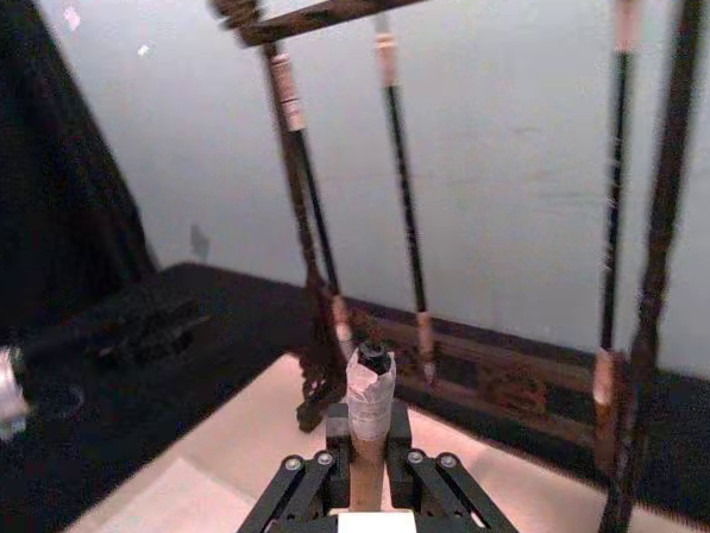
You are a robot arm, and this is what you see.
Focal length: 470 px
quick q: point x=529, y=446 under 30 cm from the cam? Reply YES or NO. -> NO
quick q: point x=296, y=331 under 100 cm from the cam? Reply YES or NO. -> YES
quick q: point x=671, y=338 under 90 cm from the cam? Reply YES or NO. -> YES
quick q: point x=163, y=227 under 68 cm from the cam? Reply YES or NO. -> NO
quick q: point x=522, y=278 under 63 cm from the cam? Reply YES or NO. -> YES
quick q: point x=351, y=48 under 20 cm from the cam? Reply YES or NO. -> NO
